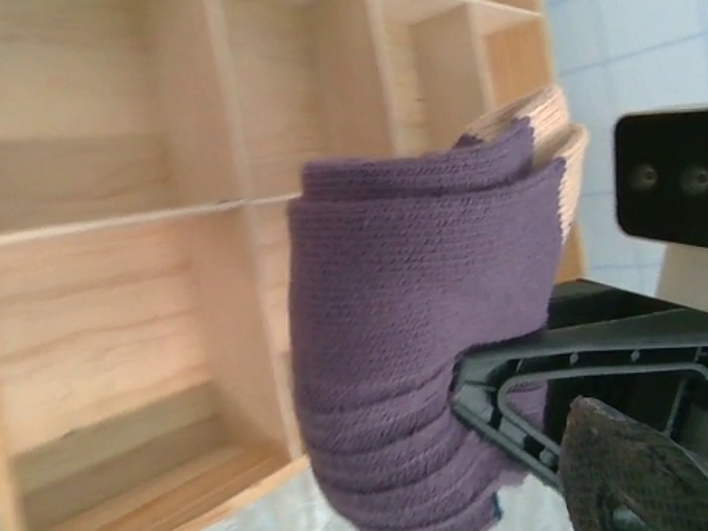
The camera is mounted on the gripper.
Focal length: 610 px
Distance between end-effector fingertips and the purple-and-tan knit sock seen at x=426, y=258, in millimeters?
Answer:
52
